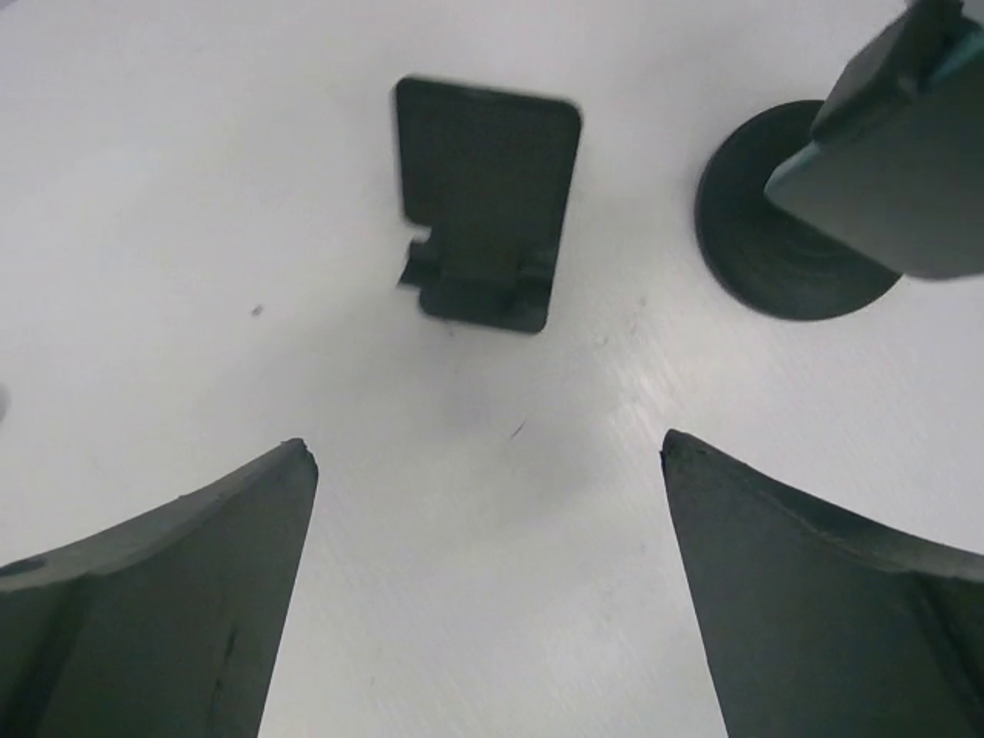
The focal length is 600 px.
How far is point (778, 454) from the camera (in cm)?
31.3
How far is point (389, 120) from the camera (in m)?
0.330
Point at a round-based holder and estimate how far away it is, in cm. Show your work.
Pixel: (787, 269)
Edges: (740, 129), (824, 319)
Size in the image = √((824 - 740)² + (319 - 129)²) = 208 px
Real size ≈ 10.6 cm
Depth = focal length · real size / size in the image = 600 · 10.6 / 208 = 30.6 cm
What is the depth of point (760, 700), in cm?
9.7
